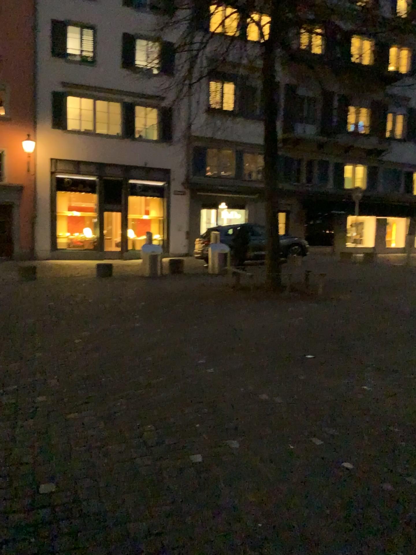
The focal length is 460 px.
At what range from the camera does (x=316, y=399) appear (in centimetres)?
351

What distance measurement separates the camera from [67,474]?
2.38 m

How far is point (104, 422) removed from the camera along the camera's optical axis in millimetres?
2992

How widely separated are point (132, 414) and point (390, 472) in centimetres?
164

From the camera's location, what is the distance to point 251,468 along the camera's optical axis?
249cm

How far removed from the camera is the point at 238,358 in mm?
4574

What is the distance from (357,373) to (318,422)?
1243 mm

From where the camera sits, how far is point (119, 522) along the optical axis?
2029mm

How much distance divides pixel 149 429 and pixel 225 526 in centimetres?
101

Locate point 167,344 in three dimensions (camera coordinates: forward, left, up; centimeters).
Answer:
(495, 43, -79)

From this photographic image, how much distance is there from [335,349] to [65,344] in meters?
2.87

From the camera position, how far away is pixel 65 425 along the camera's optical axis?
2.95 metres

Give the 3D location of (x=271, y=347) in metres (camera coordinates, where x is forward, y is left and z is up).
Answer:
(4.98, -0.69, -0.82)

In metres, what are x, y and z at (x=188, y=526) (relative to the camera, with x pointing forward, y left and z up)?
(2.01, 0.08, -1.12)

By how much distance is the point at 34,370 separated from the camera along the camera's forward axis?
399cm

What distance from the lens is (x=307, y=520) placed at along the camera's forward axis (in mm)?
2049

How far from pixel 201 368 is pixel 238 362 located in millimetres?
418
